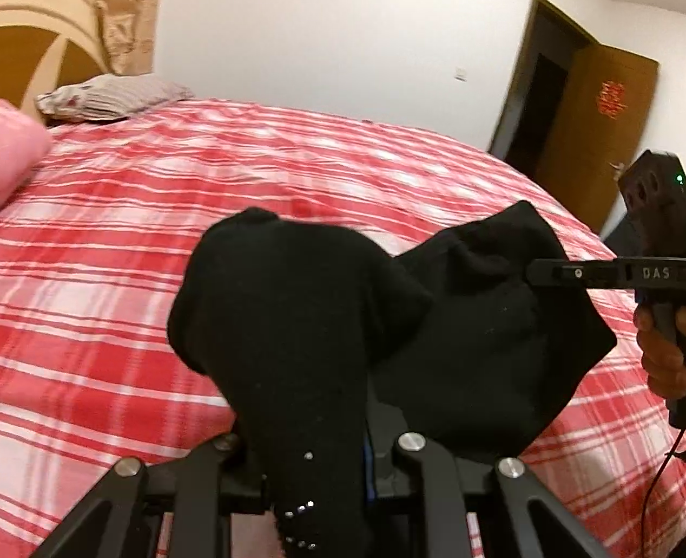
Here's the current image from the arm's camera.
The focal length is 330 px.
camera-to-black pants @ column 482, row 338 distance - 18.3 centimetres.
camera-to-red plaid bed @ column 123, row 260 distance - 27.7 centimetres.
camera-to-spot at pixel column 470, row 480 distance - 6.8 centimetres.
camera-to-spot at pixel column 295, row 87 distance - 191.4 centimetres.
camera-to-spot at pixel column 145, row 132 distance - 60.6 centimetres.
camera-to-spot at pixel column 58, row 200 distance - 33.3 centimetres.
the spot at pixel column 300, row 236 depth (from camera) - 10.2 centimetres.
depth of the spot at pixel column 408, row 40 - 181.8 centimetres.
